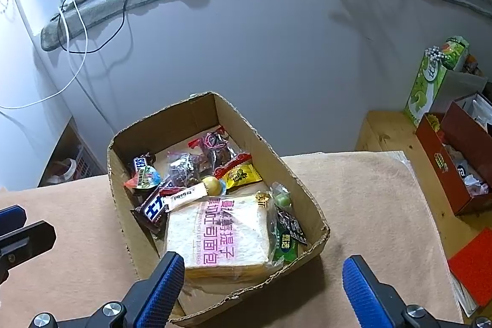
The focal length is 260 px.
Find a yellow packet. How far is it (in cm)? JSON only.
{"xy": [244, 174], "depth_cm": 31.2}
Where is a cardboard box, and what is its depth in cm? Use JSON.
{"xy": [166, 130], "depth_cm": 34.2}
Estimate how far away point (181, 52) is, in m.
0.56
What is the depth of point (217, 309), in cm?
18.9
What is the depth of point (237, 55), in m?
0.59
